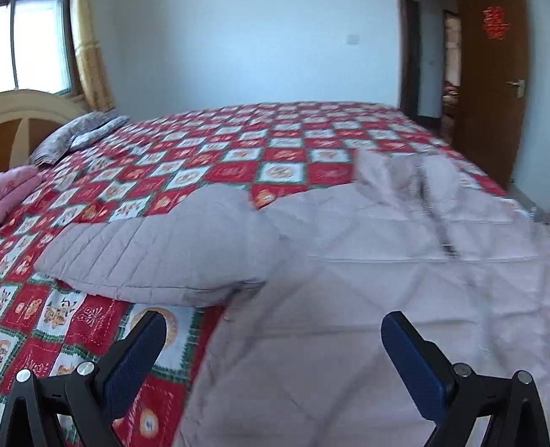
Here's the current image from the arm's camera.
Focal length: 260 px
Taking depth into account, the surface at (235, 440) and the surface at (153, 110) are 247.5 centimetres apart.
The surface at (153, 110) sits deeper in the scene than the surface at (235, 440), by 189.7 centimetres.
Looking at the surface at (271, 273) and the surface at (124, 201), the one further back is the surface at (124, 201).
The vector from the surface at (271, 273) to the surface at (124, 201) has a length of 39.9 centimetres.
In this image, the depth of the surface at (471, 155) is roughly 195.7 centimetres.
